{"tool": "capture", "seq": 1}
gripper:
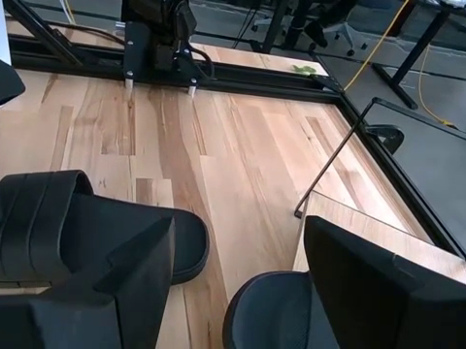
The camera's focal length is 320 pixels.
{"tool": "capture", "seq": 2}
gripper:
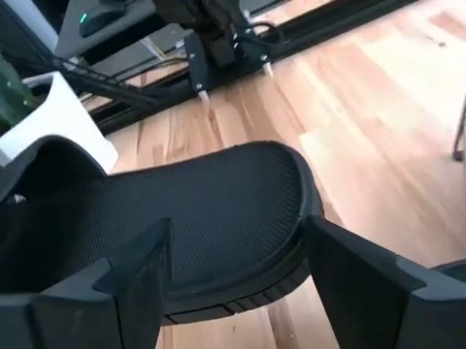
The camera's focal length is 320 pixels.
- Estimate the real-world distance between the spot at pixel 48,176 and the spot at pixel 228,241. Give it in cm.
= 12.9
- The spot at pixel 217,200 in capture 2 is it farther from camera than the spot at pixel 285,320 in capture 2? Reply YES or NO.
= NO
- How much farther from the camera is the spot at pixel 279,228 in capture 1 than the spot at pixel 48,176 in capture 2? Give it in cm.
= 21.7
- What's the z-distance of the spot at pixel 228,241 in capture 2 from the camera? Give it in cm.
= 12.7
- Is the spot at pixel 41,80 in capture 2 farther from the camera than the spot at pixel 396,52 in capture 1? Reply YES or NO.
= NO
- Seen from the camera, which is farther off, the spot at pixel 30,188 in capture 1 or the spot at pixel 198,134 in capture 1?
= spot at pixel 198,134 in capture 1
